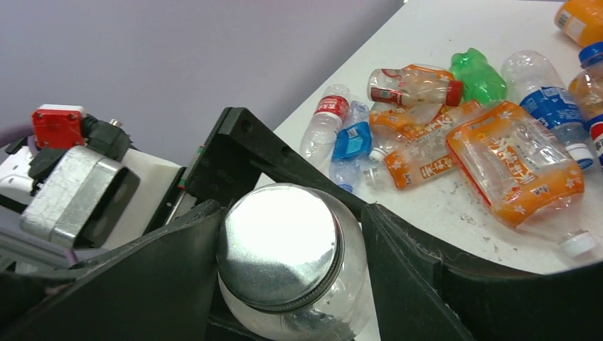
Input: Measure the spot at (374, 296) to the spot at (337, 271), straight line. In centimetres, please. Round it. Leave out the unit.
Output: 3
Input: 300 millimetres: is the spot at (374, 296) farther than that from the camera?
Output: no
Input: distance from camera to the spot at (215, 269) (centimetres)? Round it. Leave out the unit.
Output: 13
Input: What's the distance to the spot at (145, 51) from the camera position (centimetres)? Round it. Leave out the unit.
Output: 55
